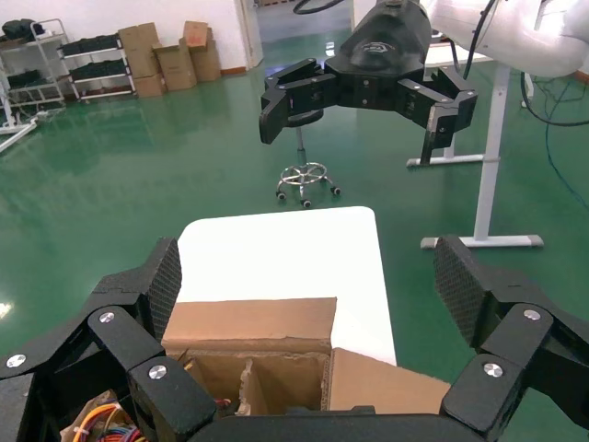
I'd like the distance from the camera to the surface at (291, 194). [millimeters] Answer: 2494
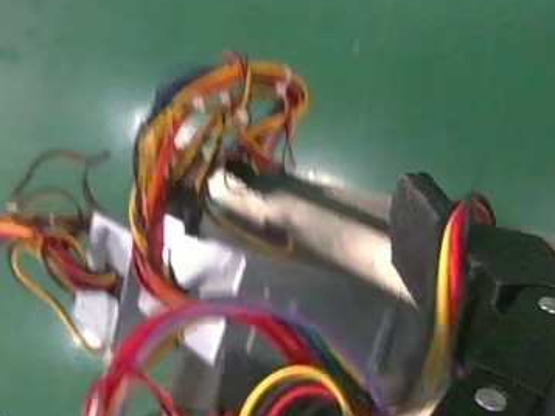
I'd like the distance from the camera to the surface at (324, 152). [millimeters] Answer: 1637
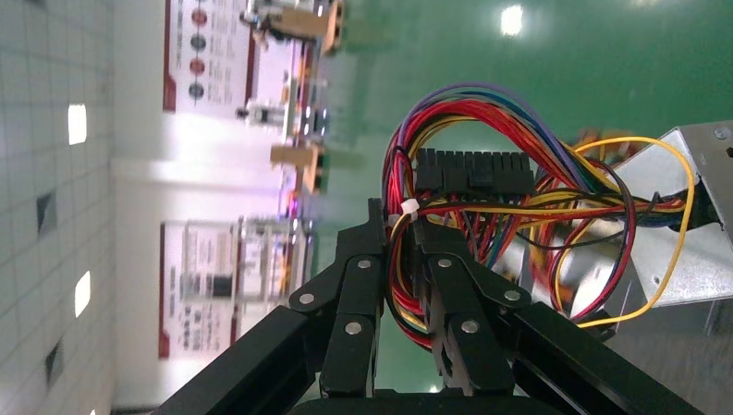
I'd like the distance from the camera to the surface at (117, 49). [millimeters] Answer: 5508
